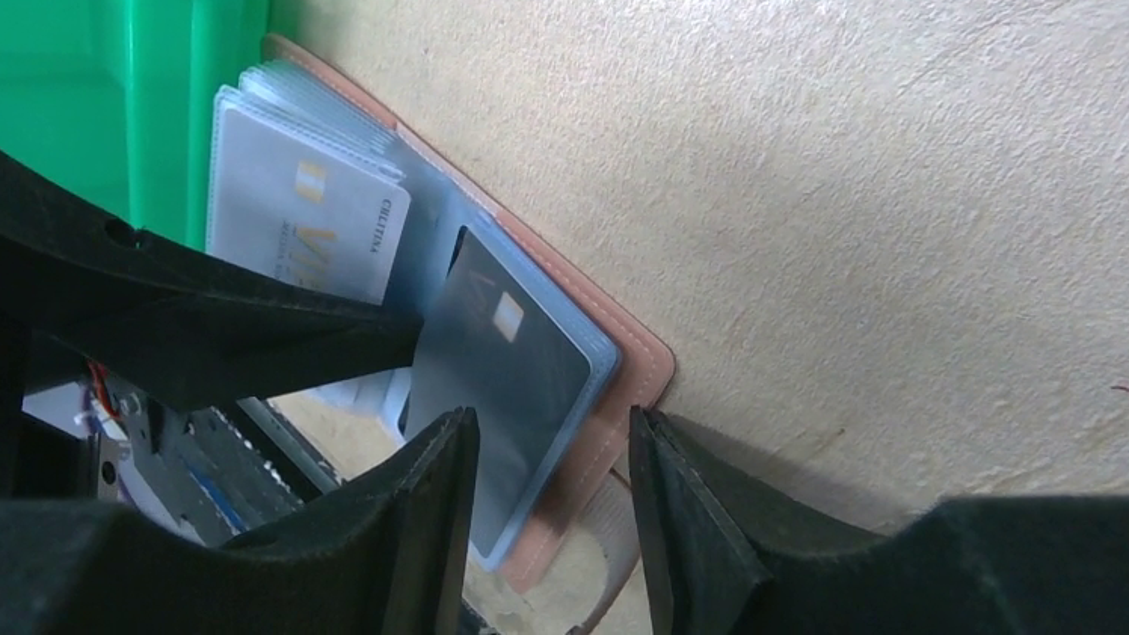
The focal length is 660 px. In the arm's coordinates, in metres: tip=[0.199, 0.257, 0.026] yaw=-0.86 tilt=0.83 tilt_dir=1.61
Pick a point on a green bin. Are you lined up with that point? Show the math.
Green bin: at (91, 9)
Spot straight below the gripper: (578, 384)
Error right in the picture ≈ -0.272 m
Error up in the picture ≈ 0.093 m
Picture right, in the arm's axes = (cos(yaw), sin(yaw)) = (cos(-0.86), sin(-0.86)) = (0.652, -0.758)
Picture up, in the arm's axes = (-sin(yaw), cos(yaw)) = (0.758, 0.652)
Move = error right × picture right + error up × picture up = -0.272 × (0.652, -0.758) + 0.093 × (0.758, 0.652) = (-0.107, 0.267) m
Goal = tip + move = (0.199, 0.257) + (-0.107, 0.267) = (0.092, 0.524) m
Length of the move = √((-0.107)² + 0.267²) = 0.288 m
Lined up (within 0.02 m)? 0.288 ≥ 0.02, so no
